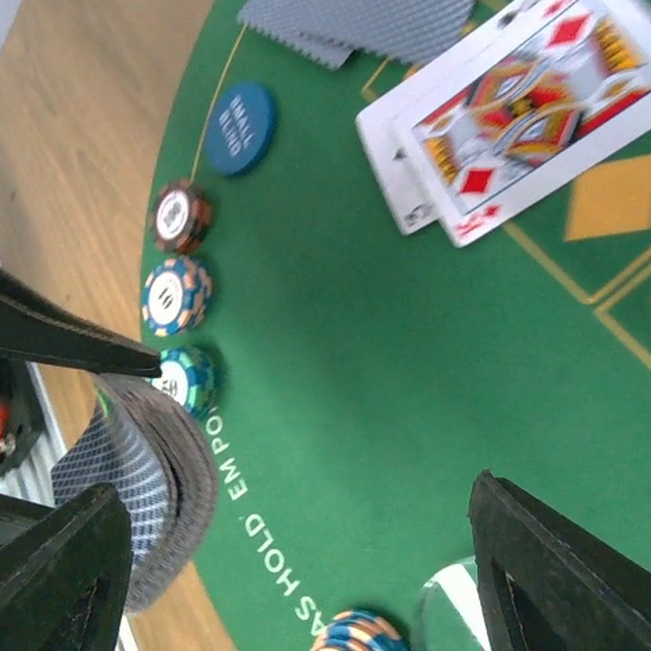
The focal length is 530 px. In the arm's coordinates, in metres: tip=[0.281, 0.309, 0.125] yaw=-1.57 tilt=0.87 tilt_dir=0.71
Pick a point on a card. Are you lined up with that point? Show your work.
Card: pixel (582, 75)
Where the gripper would land if lowered straight down: (500, 461)
Offset right in the image ≈ 0.038 m
Offset up in the image ≈ 0.125 m
Image right, in the arm's axes = (cos(yaw), sin(yaw)) = (cos(-1.57), sin(-1.57)) = (0.001, -1.000)
Image up, in the arm's axes = (-sin(yaw), cos(yaw)) = (1.000, 0.001)
Move = offset right * image right + offset up * image up = 0.038 * (0.001, -1.000) + 0.125 * (1.000, 0.001) = (0.125, -0.038) m
New position = tip + move = (0.281, 0.309) + (0.125, -0.038) = (0.406, 0.271) m
Length of the move = sqrt(0.125^2 + (-0.038)^2) = 0.131 m
Lined up (within 0.02 m)? 0.131 >= 0.02, so no
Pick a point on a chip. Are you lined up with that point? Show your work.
Chip: pixel (181, 216)
Where the gripper would land if lowered straight down: (500, 461)
Offset right in the image ≈ -0.153 m
Offset up in the image ≈ 0.120 m
Image right, in the arm's axes = (cos(yaw), sin(yaw)) = (cos(-1.57), sin(-1.57)) = (0.001, -1.000)
Image up, in the arm's axes = (-sin(yaw), cos(yaw)) = (1.000, 0.001)
Move = offset right * image right + offset up * image up = -0.153 * (0.001, -1.000) + 0.120 * (1.000, 0.001) = (0.120, 0.153) m
New position = tip + move = (0.281, 0.309) + (0.120, 0.153) = (0.401, 0.462) m
Length of the move = sqrt(0.120^2 + 0.153^2) = 0.194 m
Lined up (within 0.02 m)? 0.194 >= 0.02, so no
